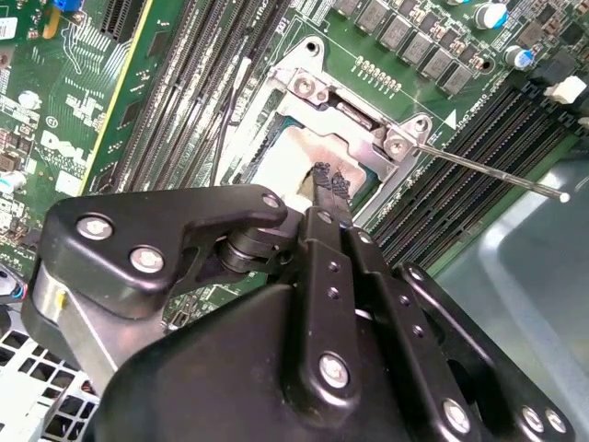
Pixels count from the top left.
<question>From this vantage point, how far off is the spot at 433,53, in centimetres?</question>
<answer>13.7 cm</answer>
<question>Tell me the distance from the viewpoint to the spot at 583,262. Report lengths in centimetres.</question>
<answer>13.5 cm</answer>
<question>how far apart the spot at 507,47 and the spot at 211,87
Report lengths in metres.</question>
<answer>0.118 m</answer>
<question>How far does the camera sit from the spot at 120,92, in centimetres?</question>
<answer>12.4 cm</answer>
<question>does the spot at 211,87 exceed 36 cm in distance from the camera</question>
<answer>nope</answer>
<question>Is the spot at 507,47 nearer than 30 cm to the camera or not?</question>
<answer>yep</answer>
